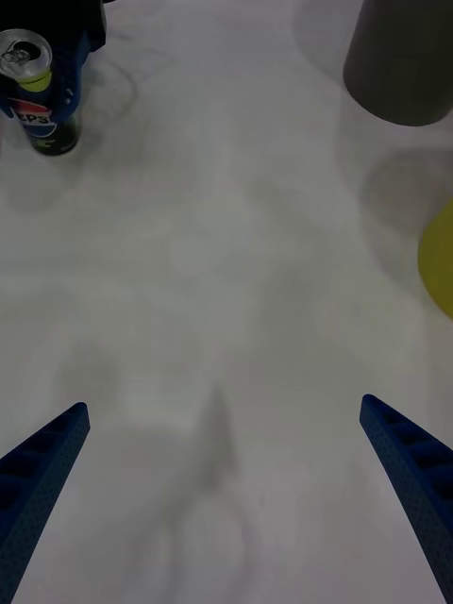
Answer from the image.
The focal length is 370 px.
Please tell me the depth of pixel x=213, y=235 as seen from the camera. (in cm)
38.3 cm
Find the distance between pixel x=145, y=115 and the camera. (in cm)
44.0 cm
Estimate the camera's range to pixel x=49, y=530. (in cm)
26.9 cm
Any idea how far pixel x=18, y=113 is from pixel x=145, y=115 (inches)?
5.6 in
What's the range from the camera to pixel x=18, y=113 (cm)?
35.4 cm
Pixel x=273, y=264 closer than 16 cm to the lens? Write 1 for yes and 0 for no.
0
